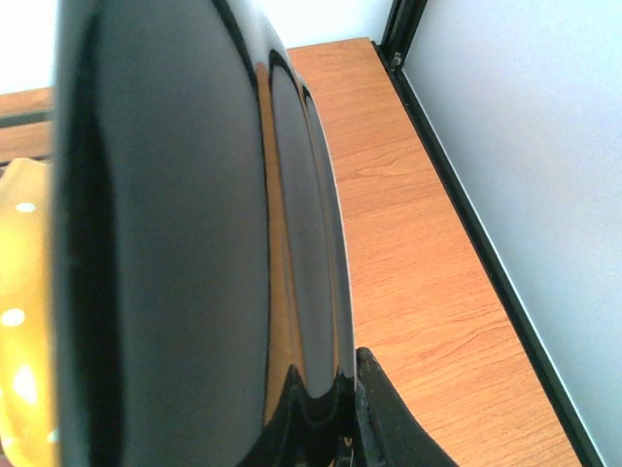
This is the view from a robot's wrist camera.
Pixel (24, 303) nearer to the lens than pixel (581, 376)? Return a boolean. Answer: True
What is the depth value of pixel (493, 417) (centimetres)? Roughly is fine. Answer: ~32 cm
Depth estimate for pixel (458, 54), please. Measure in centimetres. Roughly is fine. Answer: ~43 cm
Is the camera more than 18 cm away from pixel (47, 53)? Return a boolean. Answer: True
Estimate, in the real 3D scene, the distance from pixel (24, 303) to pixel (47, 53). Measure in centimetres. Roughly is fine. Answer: ~38 cm
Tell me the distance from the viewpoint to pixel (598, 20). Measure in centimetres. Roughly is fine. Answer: ~28 cm
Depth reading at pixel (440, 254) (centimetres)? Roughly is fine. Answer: ~37 cm
